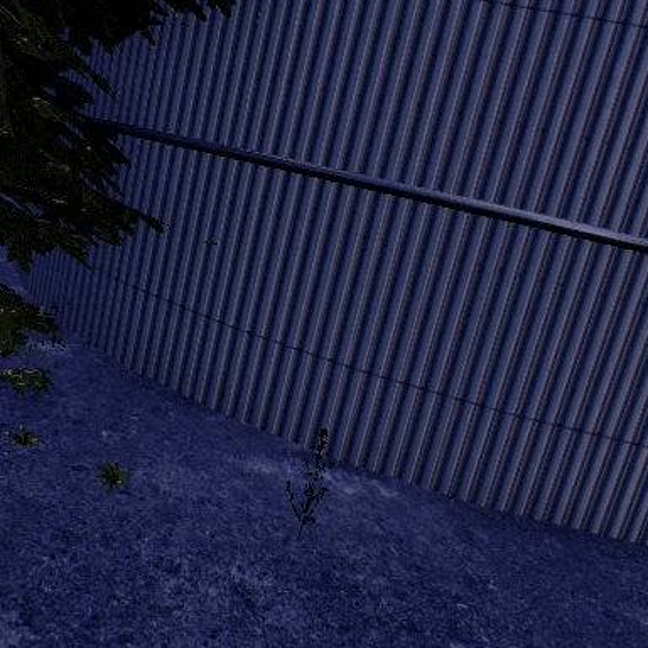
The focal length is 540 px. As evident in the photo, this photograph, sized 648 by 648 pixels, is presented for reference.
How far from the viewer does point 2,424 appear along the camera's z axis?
469cm

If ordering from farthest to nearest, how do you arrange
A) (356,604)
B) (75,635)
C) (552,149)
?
(552,149)
(356,604)
(75,635)

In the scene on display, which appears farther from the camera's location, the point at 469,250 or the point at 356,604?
the point at 469,250

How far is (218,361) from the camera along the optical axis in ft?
19.5

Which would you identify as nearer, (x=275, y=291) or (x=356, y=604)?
(x=356, y=604)

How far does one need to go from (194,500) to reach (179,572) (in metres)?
0.80

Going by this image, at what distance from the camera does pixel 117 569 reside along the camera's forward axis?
3554 mm

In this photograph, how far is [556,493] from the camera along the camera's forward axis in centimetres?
561

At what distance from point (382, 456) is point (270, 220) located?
2.65m

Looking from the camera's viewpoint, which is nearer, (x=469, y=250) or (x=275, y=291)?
(x=469, y=250)

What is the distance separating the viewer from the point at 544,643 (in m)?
4.05

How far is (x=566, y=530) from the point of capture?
5615 mm

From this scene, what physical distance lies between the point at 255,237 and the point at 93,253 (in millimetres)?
2595

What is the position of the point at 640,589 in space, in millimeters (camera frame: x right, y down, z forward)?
(2626, 2189, 5000)

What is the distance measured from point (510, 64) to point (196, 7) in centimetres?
285

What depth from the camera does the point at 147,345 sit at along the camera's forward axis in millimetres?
6363

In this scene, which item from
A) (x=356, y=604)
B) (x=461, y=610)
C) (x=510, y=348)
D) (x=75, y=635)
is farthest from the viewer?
(x=510, y=348)

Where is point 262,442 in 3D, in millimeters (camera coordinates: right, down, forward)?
(-651, 1188, 5638)

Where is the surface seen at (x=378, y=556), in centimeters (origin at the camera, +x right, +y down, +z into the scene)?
(40, 177, 444)

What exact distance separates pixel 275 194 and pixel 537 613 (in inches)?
163

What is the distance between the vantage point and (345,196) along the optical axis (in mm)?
5215

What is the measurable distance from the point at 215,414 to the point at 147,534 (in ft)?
6.87

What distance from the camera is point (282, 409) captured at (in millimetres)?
5810
